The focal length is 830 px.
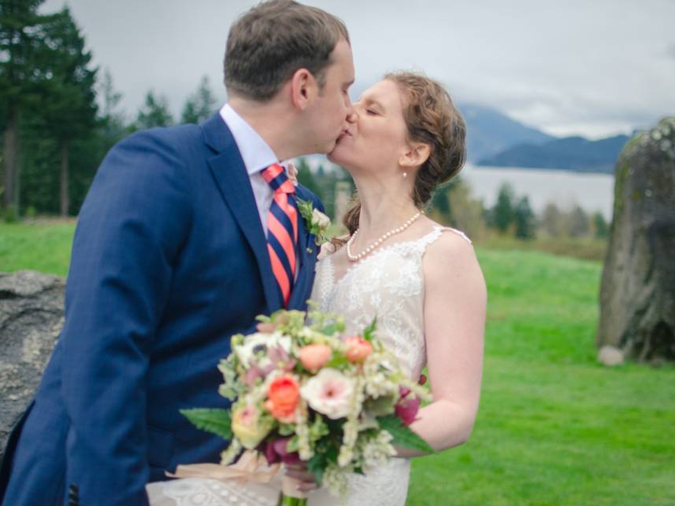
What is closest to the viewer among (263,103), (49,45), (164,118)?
(263,103)

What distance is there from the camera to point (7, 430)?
431 centimetres

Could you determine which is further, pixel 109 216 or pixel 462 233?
pixel 462 233

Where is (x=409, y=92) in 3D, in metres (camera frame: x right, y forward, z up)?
(0.35, 4.08, 0.79)

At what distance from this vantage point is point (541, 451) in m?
9.41

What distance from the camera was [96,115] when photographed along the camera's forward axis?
4883 cm

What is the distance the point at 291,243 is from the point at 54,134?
4531 centimetres

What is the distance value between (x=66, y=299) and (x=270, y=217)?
0.85m

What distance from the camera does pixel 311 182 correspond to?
49537 millimetres

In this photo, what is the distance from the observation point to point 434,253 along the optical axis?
3.77m

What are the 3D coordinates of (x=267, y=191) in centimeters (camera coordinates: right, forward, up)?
(-28, 334, 25)

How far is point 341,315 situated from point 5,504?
160 centimetres

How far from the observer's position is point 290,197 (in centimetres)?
354

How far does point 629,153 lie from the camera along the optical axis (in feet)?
45.4

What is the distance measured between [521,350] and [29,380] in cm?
1124

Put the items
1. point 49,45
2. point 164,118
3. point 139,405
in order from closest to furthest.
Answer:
1. point 139,405
2. point 49,45
3. point 164,118

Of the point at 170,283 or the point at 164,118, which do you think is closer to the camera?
the point at 170,283

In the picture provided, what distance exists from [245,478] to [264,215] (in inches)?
40.1

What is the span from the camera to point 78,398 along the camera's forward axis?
267cm

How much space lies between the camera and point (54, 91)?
41.8 metres

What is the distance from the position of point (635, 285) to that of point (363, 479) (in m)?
10.7

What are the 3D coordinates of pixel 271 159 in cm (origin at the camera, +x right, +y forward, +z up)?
(-26, 331, 37)

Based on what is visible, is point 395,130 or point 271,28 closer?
point 271,28
